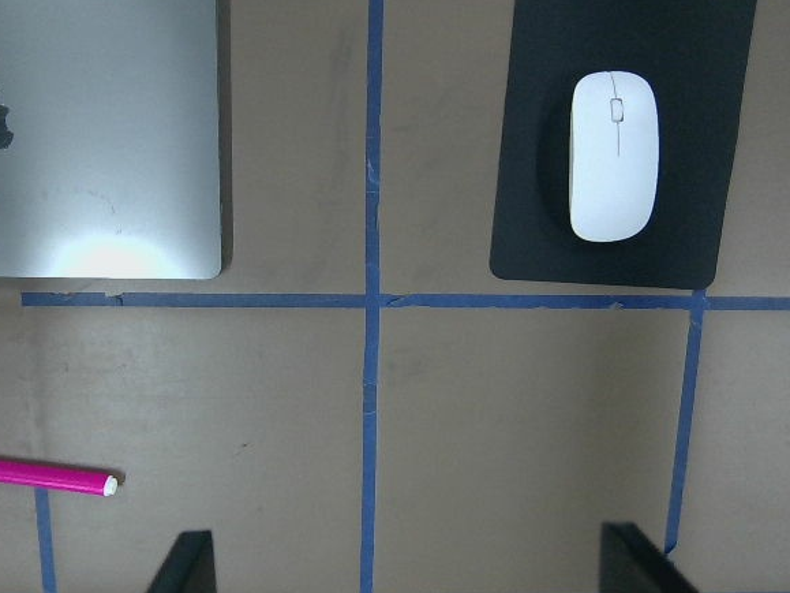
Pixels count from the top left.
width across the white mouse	5.9 cm.
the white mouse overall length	11.2 cm.
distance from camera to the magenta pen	46.1 cm.
